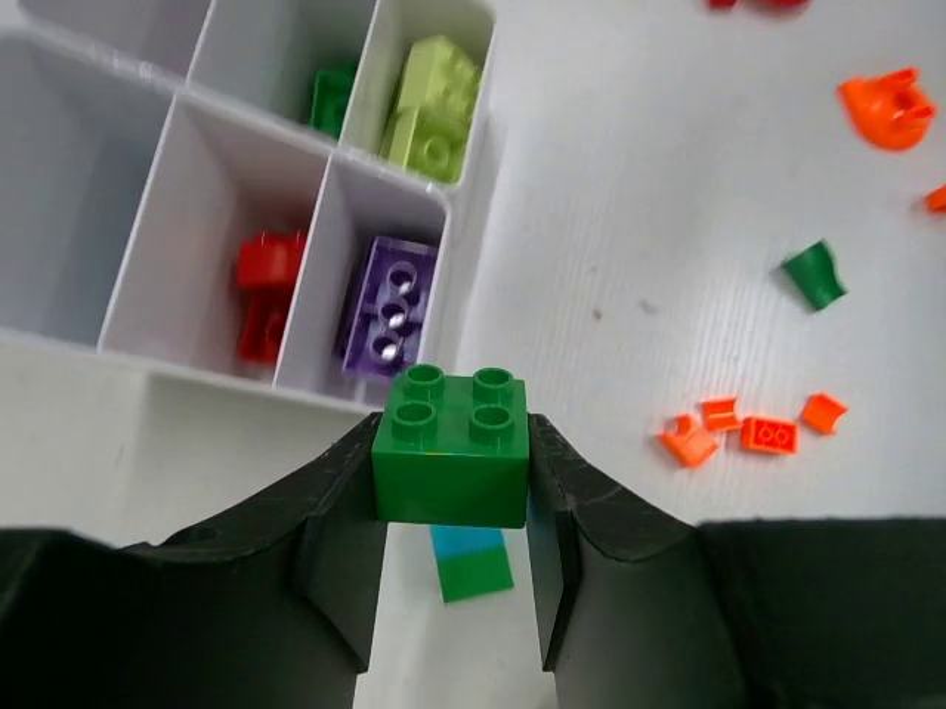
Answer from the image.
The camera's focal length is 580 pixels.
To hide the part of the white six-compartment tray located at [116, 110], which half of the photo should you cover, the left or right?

Left

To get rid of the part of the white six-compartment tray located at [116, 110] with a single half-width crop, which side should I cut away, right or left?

Left

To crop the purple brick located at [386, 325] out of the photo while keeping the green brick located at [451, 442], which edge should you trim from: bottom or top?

Top

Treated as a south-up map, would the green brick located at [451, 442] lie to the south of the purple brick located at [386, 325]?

No

